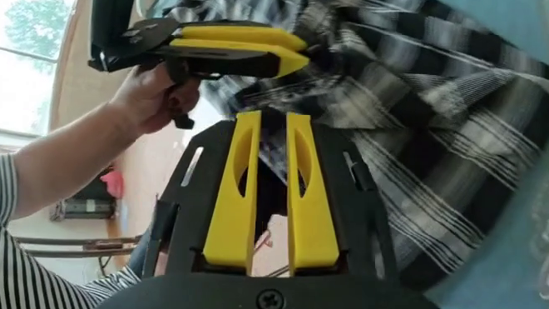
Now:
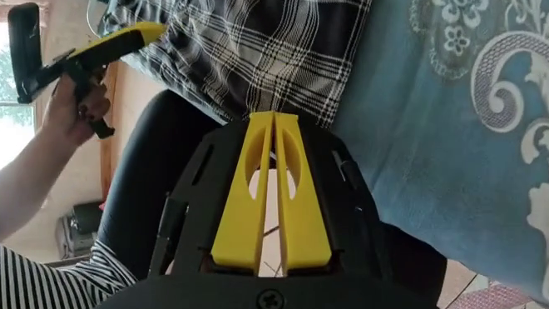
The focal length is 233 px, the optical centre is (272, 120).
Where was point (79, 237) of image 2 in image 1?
[72, 200]
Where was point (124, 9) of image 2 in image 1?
[189, 11]
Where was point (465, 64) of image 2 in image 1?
[548, 250]
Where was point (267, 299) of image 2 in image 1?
on the gripper
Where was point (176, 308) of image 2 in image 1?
on the gripper
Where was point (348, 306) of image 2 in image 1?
on the gripper
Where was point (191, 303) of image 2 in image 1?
on the gripper
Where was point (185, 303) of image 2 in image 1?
on the gripper
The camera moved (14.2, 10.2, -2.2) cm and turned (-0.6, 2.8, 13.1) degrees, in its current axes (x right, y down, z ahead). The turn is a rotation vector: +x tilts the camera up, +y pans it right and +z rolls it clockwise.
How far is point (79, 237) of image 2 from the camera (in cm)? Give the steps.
Match in image 1: (72, 200)
Lens distortion: too large to triangulate
Estimated depth ≈ 293.0 cm
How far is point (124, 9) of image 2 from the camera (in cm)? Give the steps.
Match in image 1: (189, 11)
Lens distortion: too large to triangulate
Estimated depth ≈ 60.5 cm
